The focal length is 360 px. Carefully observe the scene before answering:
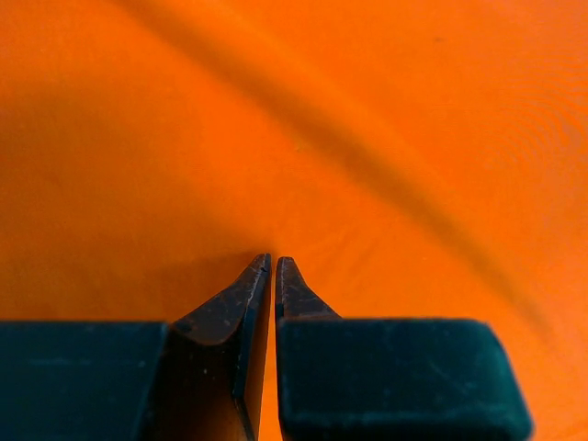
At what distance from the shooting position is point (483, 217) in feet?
0.670

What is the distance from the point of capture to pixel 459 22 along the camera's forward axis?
0.169 metres

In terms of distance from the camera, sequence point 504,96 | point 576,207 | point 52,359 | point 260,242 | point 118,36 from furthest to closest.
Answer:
point 576,207 → point 504,96 → point 260,242 → point 118,36 → point 52,359

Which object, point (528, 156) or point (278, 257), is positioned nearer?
point (278, 257)

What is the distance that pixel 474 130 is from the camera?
7.38 inches

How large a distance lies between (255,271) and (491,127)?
0.152 metres

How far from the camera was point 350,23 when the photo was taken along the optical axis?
150 millimetres

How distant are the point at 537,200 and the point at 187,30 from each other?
0.215 m

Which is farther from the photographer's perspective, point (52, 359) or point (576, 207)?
point (576, 207)

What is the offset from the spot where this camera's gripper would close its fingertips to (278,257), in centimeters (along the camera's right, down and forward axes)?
(0.2, -0.2, 1.2)

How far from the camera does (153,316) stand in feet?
0.279

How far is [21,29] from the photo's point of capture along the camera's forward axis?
11.1cm

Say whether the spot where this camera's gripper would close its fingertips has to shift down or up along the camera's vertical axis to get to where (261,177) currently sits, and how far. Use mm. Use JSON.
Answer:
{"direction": "up", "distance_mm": 36}

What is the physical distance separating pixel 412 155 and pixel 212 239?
0.341 ft

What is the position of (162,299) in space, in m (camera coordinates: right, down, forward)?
(-0.051, 0.031, 0.146)

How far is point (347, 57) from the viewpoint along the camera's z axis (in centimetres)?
15.3

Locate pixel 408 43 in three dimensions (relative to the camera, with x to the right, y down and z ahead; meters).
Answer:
(0.055, -0.082, 0.162)

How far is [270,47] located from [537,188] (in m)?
0.180

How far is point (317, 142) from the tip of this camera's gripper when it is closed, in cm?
5.5

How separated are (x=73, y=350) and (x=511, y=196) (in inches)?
9.07

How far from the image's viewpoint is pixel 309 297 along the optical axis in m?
0.099

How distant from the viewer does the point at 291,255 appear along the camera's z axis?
16.4 cm

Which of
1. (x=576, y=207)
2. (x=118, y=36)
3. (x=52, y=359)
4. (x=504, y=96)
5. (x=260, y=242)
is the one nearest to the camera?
(x=52, y=359)

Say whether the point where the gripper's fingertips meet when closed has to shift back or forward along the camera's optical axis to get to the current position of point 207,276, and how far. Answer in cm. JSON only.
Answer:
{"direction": "back", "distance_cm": 3.1}

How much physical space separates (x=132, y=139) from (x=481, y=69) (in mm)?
169

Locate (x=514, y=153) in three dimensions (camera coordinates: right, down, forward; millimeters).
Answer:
(129, -40, 202)

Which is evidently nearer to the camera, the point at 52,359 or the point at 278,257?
the point at 52,359
